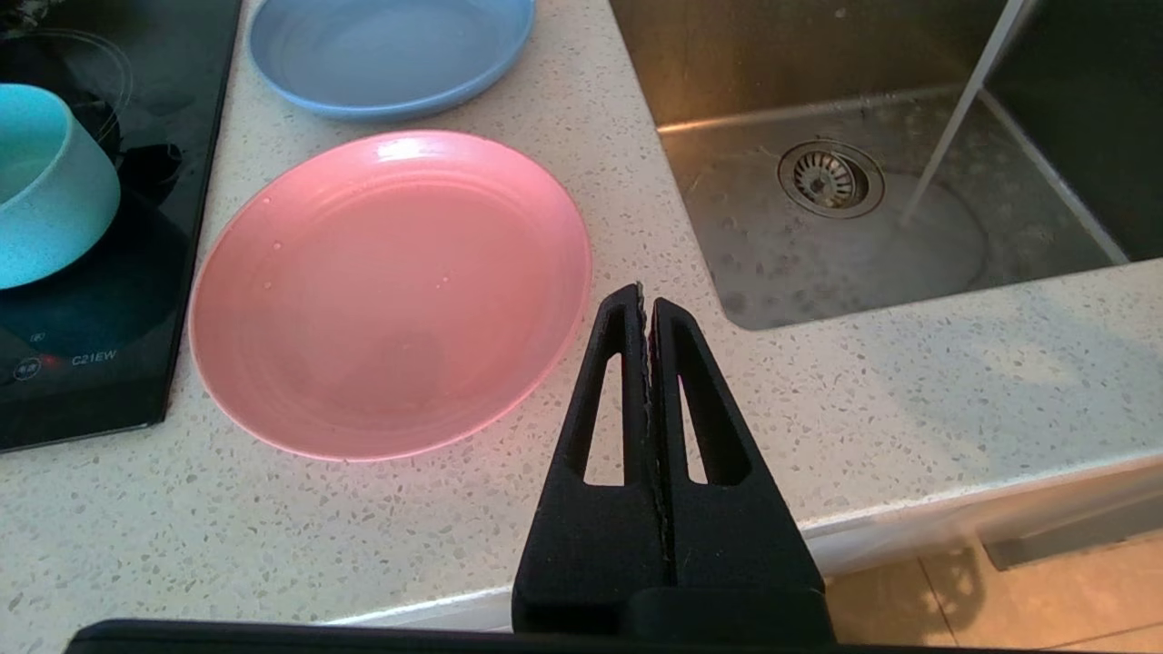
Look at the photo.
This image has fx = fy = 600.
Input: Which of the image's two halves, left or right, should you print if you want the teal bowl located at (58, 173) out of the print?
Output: Right.
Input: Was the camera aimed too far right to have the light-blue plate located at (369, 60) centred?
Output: Yes.
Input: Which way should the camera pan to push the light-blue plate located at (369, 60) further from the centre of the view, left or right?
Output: Right.
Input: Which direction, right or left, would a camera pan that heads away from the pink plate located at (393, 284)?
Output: Right.
